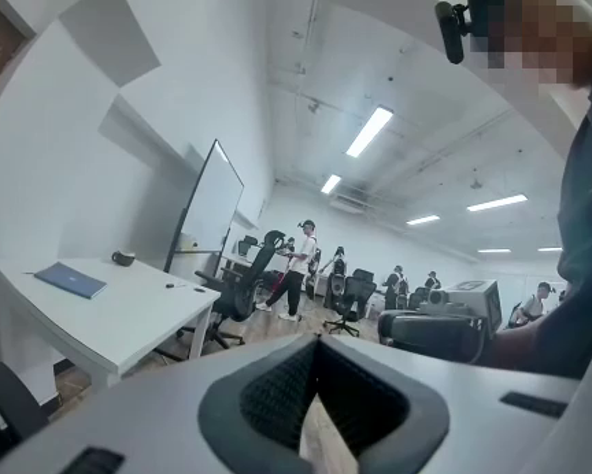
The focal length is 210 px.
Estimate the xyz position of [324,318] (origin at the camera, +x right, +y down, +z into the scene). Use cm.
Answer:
(52.9, 159.3, 384.1)

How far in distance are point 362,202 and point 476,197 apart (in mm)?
2691

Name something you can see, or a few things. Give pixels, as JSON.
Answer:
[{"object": "notebook", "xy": [69, 282]}]

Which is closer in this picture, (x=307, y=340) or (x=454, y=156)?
(x=307, y=340)

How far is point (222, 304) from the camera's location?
1602 mm

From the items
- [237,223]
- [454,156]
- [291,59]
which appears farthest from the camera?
[237,223]

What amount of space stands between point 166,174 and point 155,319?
126.2cm

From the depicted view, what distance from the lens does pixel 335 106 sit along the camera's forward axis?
258.2 centimetres

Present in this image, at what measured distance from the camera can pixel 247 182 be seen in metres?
3.258

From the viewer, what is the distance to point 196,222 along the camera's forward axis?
5.186 ft

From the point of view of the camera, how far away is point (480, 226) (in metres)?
4.329

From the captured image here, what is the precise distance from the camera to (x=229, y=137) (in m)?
1.975

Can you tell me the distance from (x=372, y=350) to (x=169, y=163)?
175.9 cm

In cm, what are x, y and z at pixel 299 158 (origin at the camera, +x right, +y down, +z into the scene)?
(5.8, -170.9, 431.7)

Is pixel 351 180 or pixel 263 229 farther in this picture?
pixel 263 229

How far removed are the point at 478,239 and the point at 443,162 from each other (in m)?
3.208

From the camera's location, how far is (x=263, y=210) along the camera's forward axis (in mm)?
5459

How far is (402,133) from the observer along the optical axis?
2.663m
